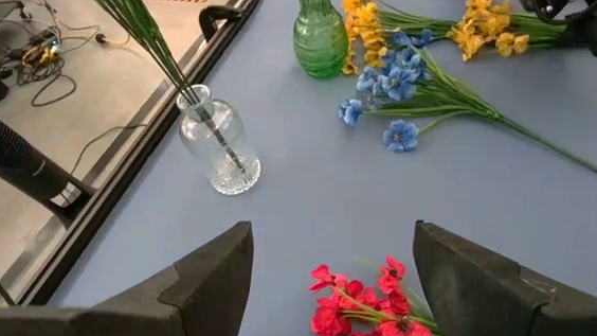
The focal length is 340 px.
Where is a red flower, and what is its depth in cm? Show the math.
Position in the image: (393, 272)
Endpoints: (383, 291), (397, 260)
Apparent size = √((397 - 383)² + (291 - 260)²) = 34 px
Actual size ≈ 2.9 cm
Depth = focal length · actual size / apparent size = 340 · 2.9 / 34 = 29.0 cm
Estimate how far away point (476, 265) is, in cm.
7.4
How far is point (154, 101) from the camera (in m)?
1.912
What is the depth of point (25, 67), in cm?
233.9
